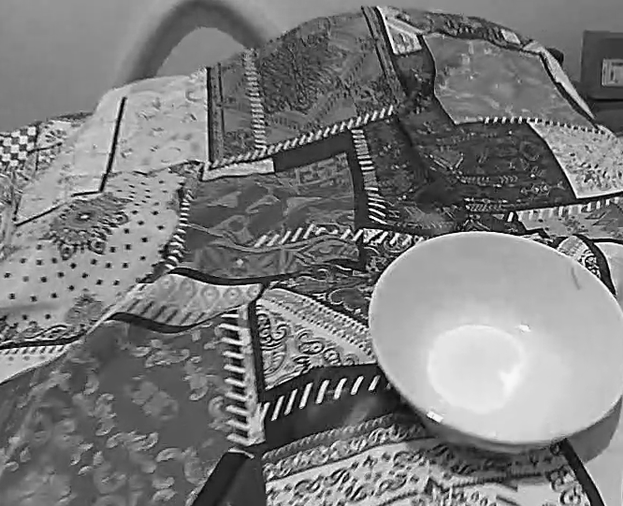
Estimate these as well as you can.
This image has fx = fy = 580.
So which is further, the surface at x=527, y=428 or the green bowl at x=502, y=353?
the green bowl at x=502, y=353
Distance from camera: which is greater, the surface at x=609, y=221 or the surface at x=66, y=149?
the surface at x=66, y=149
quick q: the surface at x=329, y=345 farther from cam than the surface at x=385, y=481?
yes
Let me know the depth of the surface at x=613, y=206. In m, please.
~0.486 metres
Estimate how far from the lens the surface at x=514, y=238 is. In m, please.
~0.337 metres
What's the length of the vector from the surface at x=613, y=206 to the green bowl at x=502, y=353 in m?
~0.251 metres
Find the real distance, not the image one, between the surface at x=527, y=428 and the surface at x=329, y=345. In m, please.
~0.126 metres
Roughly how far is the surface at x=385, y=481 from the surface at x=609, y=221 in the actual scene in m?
~0.338 metres
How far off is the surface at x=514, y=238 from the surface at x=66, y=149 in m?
~0.633 metres
